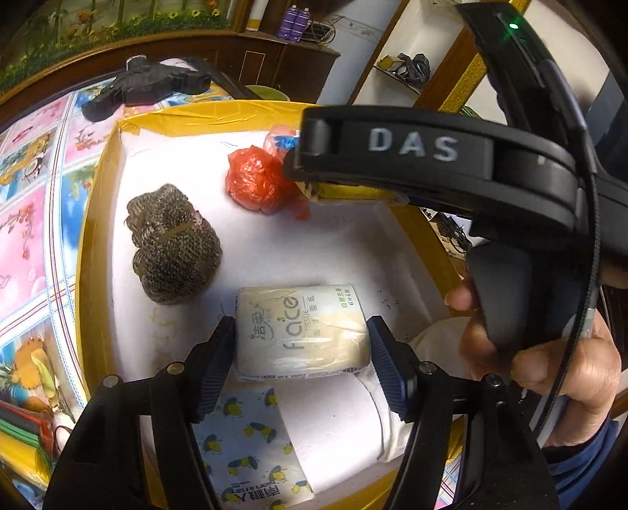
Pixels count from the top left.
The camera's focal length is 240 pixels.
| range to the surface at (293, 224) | 19 centimeters |
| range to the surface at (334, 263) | 18 centimeters |
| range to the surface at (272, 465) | 8 centimeters |
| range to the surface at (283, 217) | 19 centimeters |
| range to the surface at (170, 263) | 10 centimeters |
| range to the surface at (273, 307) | 11 centimeters |
